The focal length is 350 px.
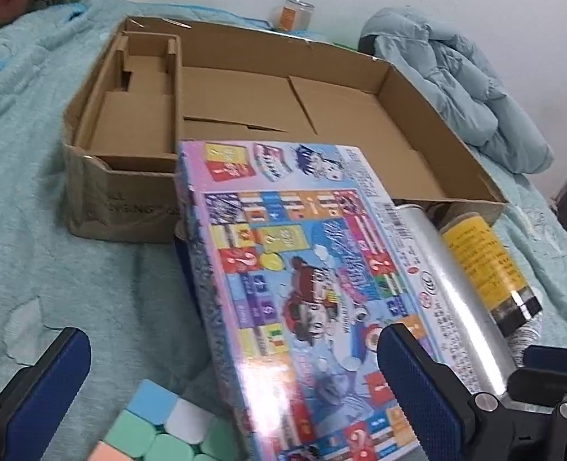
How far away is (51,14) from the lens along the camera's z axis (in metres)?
0.529

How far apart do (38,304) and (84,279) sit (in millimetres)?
43

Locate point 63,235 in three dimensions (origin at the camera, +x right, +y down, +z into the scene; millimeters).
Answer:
(-185, 5, 253)

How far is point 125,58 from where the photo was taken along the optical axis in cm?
37.2

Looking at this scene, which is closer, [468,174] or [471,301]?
[471,301]

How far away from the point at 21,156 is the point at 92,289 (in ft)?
0.627

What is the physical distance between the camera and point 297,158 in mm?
226

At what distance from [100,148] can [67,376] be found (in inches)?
9.18

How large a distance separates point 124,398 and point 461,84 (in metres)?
0.823

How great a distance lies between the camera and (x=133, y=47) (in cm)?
40.5

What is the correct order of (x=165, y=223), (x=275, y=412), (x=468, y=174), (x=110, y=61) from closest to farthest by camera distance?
(x=275, y=412) → (x=165, y=223) → (x=110, y=61) → (x=468, y=174)

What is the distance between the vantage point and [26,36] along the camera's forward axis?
436 mm

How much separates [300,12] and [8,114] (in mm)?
846

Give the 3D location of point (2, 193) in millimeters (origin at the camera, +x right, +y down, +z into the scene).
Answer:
(-266, -35, 251)

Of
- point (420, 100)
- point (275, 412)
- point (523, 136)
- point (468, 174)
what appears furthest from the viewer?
point (523, 136)

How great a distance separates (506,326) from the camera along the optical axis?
256 mm

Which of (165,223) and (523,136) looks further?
(523,136)

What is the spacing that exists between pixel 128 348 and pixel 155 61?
1.265ft

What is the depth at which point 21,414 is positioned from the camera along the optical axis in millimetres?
55

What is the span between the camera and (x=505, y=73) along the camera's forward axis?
4.210ft

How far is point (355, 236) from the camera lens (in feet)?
0.678

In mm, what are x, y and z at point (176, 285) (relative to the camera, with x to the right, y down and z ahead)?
(-83, 43, 262)

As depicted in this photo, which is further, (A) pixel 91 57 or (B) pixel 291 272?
(A) pixel 91 57
